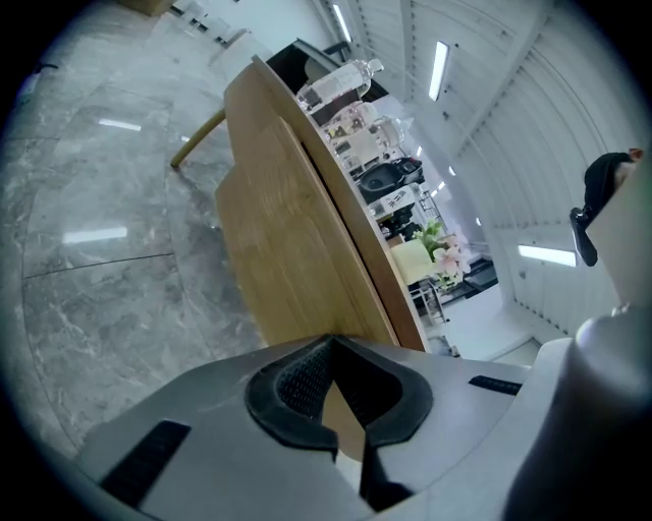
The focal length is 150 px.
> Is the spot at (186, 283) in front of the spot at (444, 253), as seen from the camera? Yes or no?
no
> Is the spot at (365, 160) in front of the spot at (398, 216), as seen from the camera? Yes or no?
yes
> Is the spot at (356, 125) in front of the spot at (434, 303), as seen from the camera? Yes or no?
yes
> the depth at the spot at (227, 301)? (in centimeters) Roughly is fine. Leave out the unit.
41
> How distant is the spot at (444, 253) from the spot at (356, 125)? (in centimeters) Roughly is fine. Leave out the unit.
46
